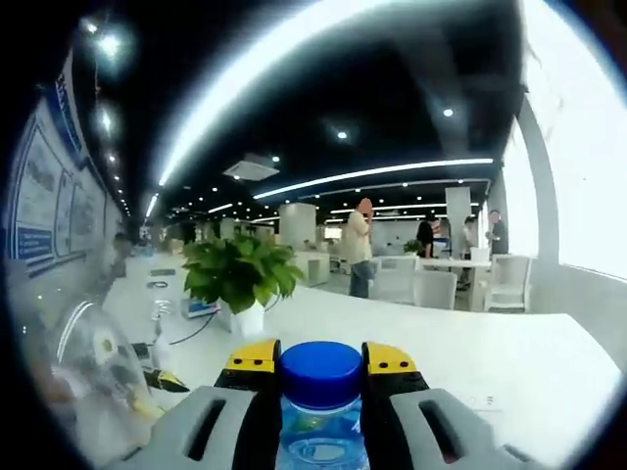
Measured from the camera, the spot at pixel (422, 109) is 2.15 meters away.
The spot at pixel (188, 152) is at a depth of 2.96 meters.
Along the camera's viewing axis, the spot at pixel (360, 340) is 0.57 meters out.
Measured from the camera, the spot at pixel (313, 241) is 5.13 meters away.
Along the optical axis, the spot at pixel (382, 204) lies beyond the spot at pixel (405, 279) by 3.90 meters.
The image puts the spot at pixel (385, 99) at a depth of 2.11 meters.
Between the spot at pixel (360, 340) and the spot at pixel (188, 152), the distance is 4.02 meters.
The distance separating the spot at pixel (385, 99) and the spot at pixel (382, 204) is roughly 3.07 meters.
